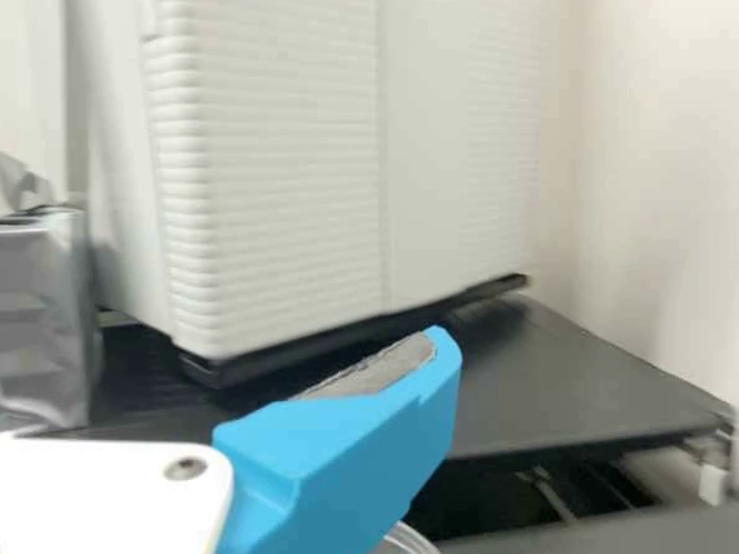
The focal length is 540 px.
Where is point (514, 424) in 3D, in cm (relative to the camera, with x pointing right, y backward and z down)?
(7.6, -28.9, 7.7)

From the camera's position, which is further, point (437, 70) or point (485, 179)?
point (485, 179)

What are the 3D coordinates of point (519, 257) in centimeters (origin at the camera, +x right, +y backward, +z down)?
(12.5, -45.8, -1.6)

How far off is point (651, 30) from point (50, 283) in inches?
16.59

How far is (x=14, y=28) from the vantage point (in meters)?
0.383

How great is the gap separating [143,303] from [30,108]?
18.9 centimetres

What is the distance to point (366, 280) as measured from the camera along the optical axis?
0.347 metres

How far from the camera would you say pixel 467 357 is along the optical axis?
37.8 cm

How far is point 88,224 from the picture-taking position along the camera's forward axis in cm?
38.1

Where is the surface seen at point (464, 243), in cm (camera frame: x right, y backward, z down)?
(7.0, -40.6, -2.5)

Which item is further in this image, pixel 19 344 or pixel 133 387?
pixel 133 387

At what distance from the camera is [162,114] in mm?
272

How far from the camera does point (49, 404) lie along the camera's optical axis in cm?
29.9

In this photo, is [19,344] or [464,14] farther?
[464,14]

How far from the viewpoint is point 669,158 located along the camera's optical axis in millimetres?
386

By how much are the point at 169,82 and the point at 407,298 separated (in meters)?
0.199

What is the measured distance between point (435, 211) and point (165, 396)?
0.700ft

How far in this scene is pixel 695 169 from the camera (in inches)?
14.43

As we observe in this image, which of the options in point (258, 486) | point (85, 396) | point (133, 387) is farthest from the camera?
point (133, 387)

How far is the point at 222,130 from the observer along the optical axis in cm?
27.0

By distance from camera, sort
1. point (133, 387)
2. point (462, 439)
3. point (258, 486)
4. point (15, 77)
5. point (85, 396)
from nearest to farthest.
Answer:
point (258, 486), point (462, 439), point (85, 396), point (133, 387), point (15, 77)

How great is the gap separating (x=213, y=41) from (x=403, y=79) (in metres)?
0.125

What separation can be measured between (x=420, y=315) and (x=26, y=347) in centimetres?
24.1
